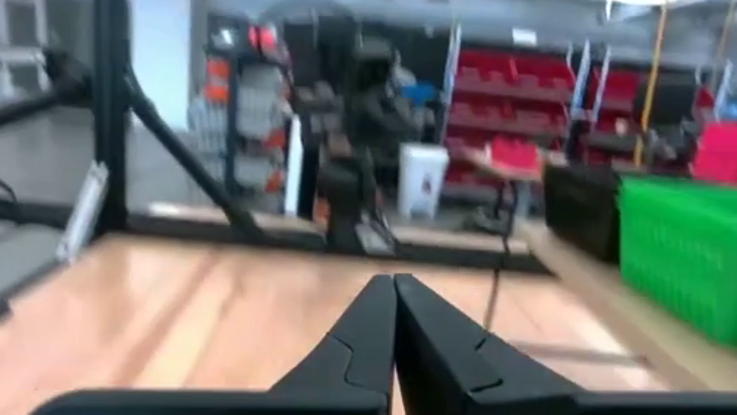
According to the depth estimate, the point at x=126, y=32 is 25.4 inches from the camera.
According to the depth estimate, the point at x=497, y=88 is 147.6 inches from the camera.
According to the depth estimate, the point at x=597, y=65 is 147.3 inches from the camera.
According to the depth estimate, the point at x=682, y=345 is 10.1 inches from the camera.
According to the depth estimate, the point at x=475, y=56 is 146.3 inches from the camera.
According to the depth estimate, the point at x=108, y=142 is 26.1 inches from the camera.
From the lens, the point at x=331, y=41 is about 22.9 inches away.
